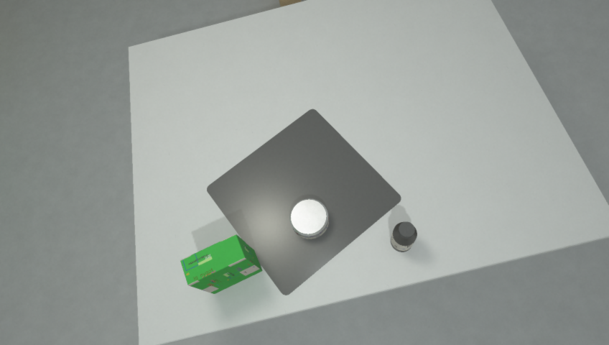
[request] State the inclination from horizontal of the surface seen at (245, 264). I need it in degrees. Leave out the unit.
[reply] 90
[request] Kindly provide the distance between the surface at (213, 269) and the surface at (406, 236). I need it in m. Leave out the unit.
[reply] 0.366
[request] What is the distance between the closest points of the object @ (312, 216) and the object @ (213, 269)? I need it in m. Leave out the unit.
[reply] 0.098
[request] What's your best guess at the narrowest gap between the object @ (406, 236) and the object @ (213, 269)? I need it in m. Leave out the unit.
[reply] 0.283
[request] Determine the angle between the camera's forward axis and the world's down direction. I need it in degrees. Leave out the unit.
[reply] 24
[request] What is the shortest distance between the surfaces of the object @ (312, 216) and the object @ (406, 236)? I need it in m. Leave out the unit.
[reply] 0.137
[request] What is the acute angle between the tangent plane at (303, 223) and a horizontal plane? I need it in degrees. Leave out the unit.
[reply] 0
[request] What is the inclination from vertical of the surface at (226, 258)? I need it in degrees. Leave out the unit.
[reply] 90
